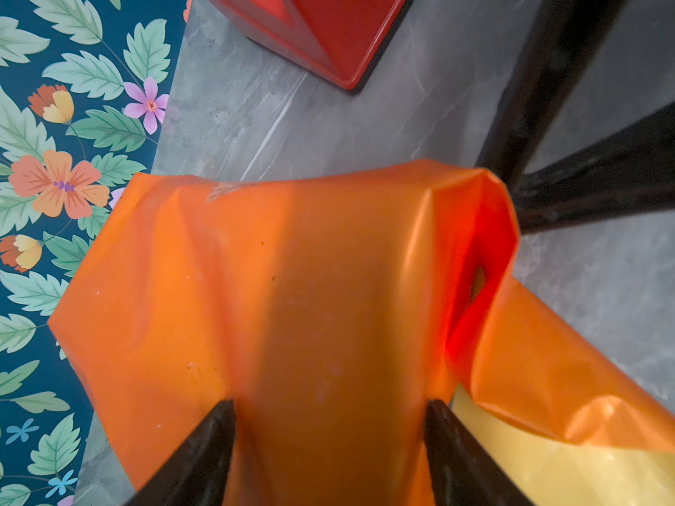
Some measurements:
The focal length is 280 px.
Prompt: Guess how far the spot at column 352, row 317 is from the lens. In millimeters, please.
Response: 70 mm

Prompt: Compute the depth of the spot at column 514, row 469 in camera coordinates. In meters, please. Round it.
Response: 0.10 m

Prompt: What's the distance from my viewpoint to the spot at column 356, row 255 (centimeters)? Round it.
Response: 7 cm

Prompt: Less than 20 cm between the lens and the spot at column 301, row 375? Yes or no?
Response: yes

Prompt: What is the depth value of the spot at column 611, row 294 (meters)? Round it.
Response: 0.10 m

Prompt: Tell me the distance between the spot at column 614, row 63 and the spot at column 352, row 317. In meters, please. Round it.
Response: 0.13 m

